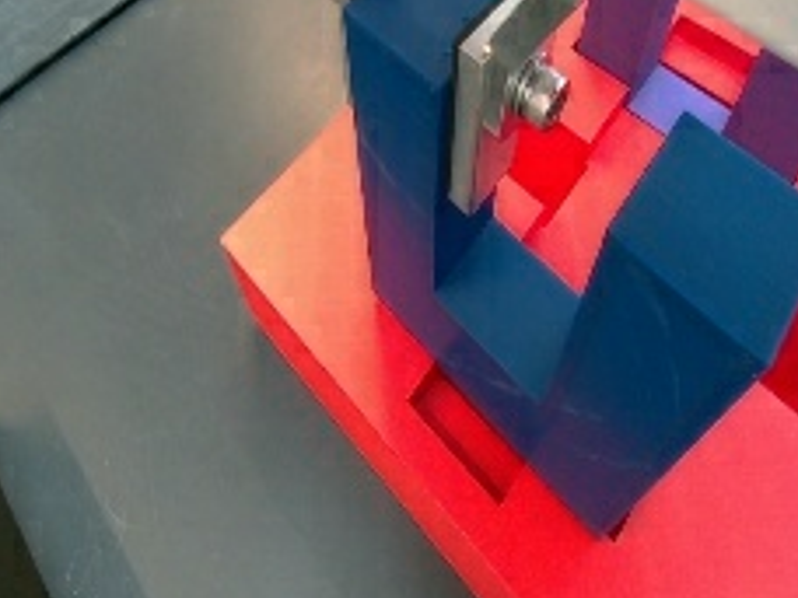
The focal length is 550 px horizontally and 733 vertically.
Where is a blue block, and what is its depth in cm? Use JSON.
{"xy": [701, 281], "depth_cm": 9.4}
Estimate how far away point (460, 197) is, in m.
0.139
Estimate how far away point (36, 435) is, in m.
0.252
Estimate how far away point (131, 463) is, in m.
0.244
